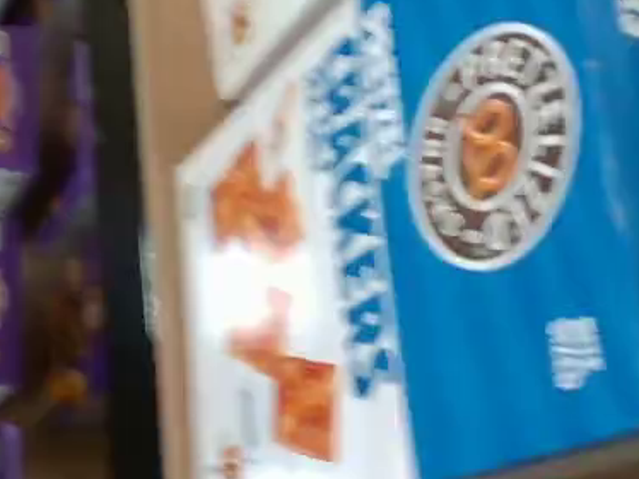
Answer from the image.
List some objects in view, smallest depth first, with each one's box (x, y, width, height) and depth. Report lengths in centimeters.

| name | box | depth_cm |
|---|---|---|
| purple snack box | [50, 236, 58, 188] | 91.7 |
| purple snack box | [39, 41, 57, 204] | 94.8 |

